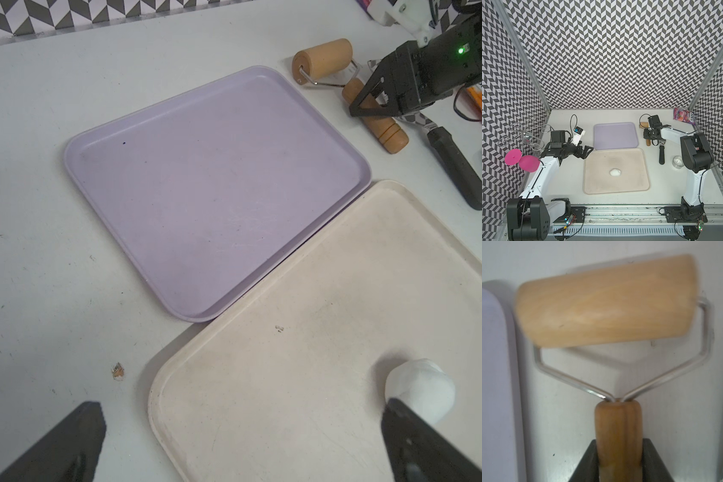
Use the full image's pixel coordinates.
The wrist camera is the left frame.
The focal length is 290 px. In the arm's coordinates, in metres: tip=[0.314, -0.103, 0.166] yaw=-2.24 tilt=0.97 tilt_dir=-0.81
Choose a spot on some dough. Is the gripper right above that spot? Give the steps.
Dough: pixel (419, 388)
Where the gripper would land: (172, 392)
Error right in the picture ≈ 0.209 m
Error up in the picture ≈ 0.001 m
Picture right, in the arm's axes = (cos(yaw), sin(yaw)) = (cos(-2.24), sin(-2.24)) = (-0.620, -0.784)
Picture up, in the arm's axes = (-sin(yaw), cos(yaw)) = (0.784, -0.620)
Move = error right · picture right + error up · picture up = 0.209 · (-0.620, -0.784) + 0.001 · (0.784, -0.620) = (-0.129, -0.164) m
Goal = tip + move = (0.314, -0.103) + (-0.129, -0.164) = (0.185, -0.267) m
Length of the move = √((-0.129)² + (-0.164)²) = 0.209 m
Lined up (within 0.02 m)? 0.209 ≥ 0.02, so no
